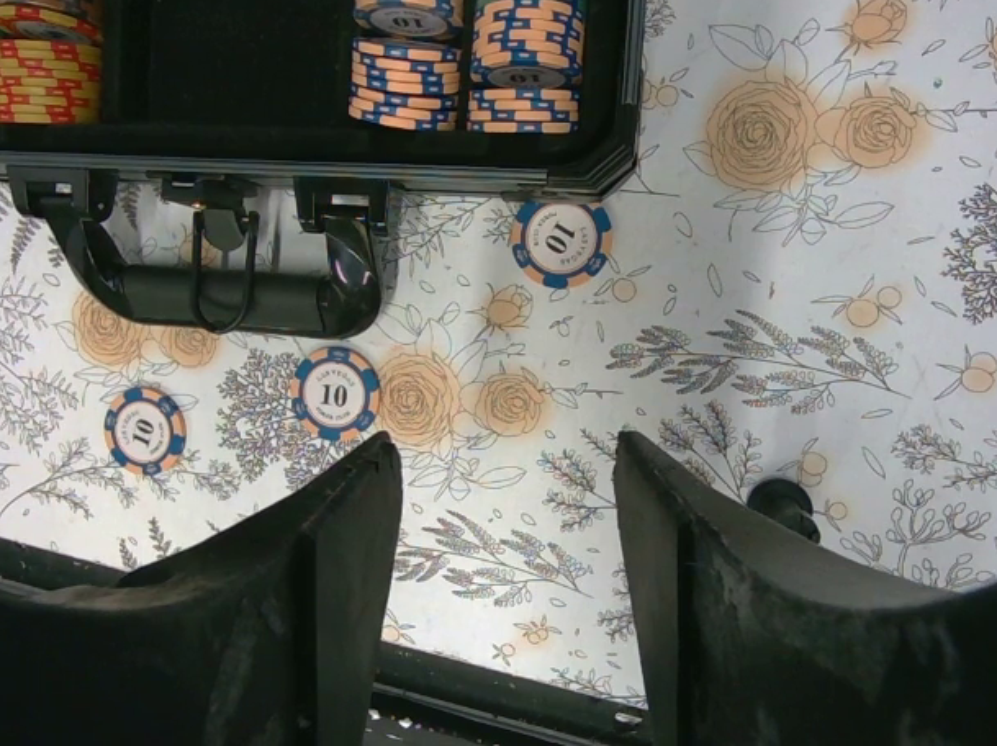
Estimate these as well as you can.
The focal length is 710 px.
Input: What left-right shift would put the TCP in line with the chip at (338,378)?
Options: left by 72 mm | right by 72 mm
Output: left by 72 mm
Input: What left-right shift would put the TCP in line with the case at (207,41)?
Options: right by 125 mm | left by 125 mm
Output: left by 125 mm
Input: The case: still ahead of the fingertips after they advance 400 mm in the direction they face?
Options: No | Yes
Output: No
